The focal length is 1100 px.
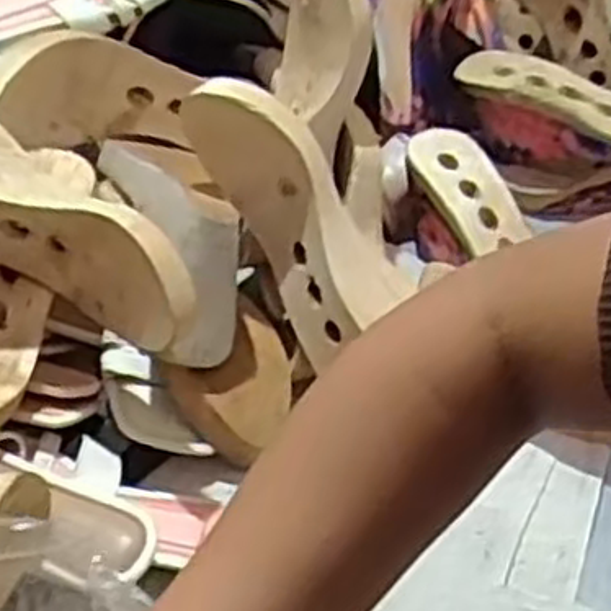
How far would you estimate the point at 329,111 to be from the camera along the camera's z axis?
0.779 m

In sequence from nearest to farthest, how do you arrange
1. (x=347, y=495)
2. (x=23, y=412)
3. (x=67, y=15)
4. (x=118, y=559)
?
(x=347, y=495)
(x=118, y=559)
(x=23, y=412)
(x=67, y=15)

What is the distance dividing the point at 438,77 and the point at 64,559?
47.9 centimetres

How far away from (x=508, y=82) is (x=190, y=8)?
25.7cm

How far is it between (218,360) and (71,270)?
106mm

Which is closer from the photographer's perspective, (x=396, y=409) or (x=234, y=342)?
(x=396, y=409)

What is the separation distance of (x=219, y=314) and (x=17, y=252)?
0.130 m

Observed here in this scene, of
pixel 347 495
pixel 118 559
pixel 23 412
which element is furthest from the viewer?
pixel 23 412

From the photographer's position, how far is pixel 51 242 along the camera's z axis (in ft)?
2.204

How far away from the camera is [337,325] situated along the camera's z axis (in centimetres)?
70.5

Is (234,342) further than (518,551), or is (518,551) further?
(234,342)

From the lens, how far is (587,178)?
0.860 meters

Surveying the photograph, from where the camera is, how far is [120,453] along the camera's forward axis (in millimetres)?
708

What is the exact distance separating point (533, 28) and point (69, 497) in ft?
1.860

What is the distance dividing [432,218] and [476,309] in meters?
0.462

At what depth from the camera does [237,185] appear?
737 millimetres

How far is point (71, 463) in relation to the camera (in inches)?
27.34

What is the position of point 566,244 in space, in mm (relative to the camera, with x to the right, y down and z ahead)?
(90, -21, 376)

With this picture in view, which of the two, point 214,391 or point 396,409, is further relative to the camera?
point 214,391

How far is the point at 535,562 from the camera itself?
64.9 cm

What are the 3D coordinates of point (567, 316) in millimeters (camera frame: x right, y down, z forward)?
(86, 3, 356)

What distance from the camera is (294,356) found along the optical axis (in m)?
0.738

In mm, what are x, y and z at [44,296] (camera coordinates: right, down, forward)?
(-164, -6, 696)
